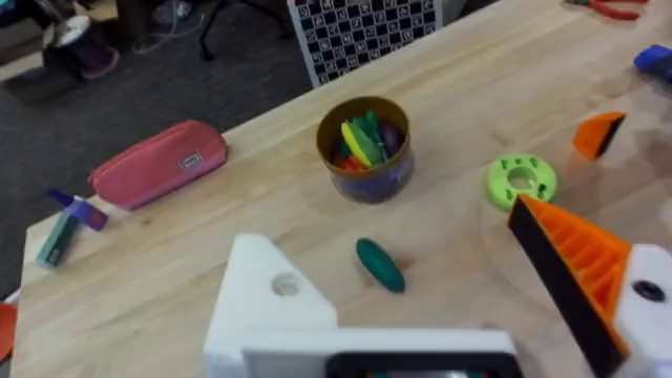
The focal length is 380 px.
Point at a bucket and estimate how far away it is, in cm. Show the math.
Location: (370, 187)
Edges: (357, 97), (372, 201)
Span in the image = sqrt((372 - 357)^2 + (201 - 97)^2) = 105 px
Real span ≈ 16.2 cm
Depth = focal length * real span / span in the image = 380 * 16.2 / 105 = 58.6 cm
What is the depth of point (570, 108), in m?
0.602
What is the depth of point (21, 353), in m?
0.613
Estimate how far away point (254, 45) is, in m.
2.510
